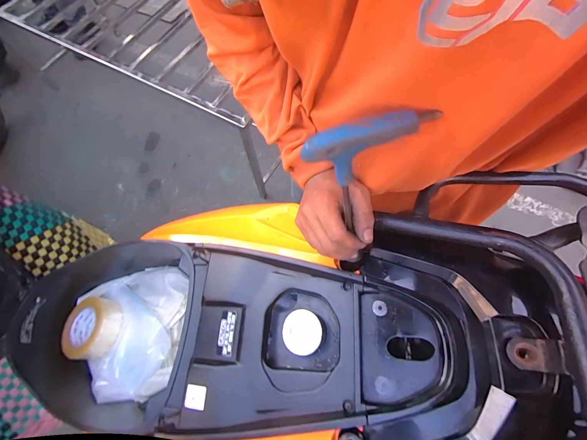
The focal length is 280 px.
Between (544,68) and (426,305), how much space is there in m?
0.27

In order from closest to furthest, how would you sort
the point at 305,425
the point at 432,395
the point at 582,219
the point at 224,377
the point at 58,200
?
the point at 582,219 < the point at 432,395 < the point at 305,425 < the point at 224,377 < the point at 58,200

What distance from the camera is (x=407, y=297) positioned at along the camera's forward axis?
1.125 ft

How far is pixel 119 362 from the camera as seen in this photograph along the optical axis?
1.864 feet

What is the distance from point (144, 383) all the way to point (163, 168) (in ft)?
3.73

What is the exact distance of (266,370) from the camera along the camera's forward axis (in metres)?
0.36

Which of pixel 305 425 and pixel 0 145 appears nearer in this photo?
pixel 305 425

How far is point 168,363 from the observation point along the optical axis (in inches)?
21.16

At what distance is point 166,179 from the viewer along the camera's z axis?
140.5 centimetres

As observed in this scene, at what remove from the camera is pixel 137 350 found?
54.8 centimetres

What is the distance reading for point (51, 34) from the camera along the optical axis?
3.525 ft

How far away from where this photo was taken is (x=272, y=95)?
1.130 feet

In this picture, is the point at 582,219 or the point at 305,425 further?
the point at 305,425

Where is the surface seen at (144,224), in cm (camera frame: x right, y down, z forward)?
(-67.5, 1.7, 127.8)

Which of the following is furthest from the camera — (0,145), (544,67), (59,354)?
(0,145)

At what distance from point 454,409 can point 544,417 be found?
2.94 inches

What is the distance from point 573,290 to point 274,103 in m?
0.35

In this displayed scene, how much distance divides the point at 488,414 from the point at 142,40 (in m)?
1.50

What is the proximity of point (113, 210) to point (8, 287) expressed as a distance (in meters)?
0.82

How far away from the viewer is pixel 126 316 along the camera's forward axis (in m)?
0.62

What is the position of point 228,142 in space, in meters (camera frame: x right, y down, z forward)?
(-0.330, -0.395, 1.431)

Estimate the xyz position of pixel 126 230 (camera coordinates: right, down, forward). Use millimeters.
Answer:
(-742, 46, 1254)

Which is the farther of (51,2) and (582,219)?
(51,2)
